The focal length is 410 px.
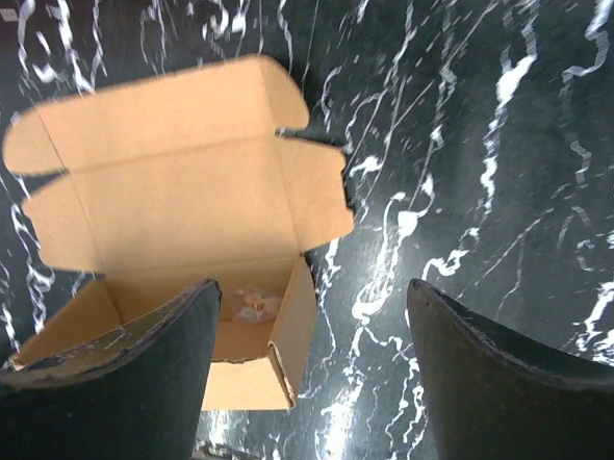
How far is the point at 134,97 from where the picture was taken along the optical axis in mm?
292

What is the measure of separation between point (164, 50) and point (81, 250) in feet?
0.59

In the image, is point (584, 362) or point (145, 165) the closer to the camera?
point (584, 362)

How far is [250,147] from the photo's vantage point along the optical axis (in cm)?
28.8

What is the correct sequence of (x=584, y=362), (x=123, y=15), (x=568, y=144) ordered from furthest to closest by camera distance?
(x=123, y=15) → (x=568, y=144) → (x=584, y=362)

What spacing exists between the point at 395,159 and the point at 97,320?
0.861 ft

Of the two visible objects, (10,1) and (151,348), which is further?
(10,1)

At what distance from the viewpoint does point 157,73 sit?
286 millimetres

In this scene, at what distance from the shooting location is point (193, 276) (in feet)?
1.09

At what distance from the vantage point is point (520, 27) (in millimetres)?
234

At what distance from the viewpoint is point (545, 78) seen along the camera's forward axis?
239mm

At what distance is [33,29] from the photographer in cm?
29.4

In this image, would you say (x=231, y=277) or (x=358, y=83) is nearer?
(x=358, y=83)

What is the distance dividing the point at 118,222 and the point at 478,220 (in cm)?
27.4

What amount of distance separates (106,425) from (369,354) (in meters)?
0.28

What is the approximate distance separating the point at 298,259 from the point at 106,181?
16.1cm

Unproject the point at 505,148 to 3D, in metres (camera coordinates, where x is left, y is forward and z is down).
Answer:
(-0.127, 0.256, -0.052)

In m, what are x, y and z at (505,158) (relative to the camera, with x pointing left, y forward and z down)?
(-0.127, 0.258, -0.046)

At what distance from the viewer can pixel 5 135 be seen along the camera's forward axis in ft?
1.07

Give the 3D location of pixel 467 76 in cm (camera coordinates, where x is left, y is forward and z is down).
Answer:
(-9.9, 24.8, -9.4)

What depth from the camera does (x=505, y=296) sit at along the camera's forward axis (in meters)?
0.29

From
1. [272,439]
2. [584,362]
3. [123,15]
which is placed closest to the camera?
[584,362]

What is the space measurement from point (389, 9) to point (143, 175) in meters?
0.21
